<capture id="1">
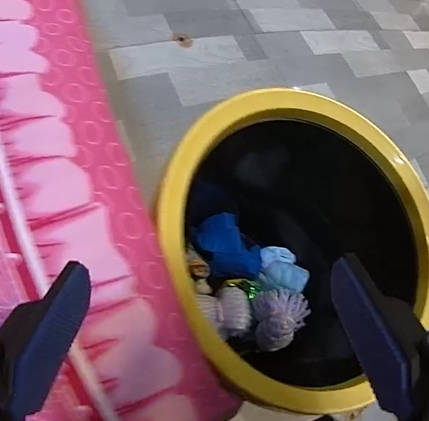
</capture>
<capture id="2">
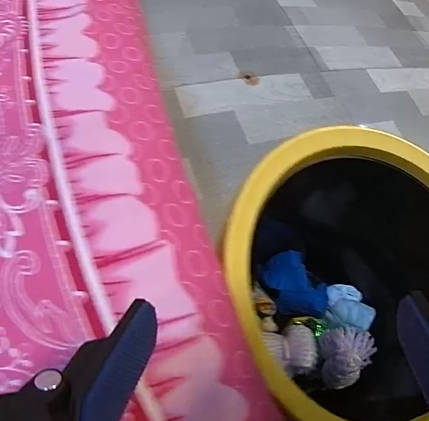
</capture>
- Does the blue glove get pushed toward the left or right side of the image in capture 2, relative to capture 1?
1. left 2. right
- 2
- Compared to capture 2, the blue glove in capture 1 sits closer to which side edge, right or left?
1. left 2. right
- 1
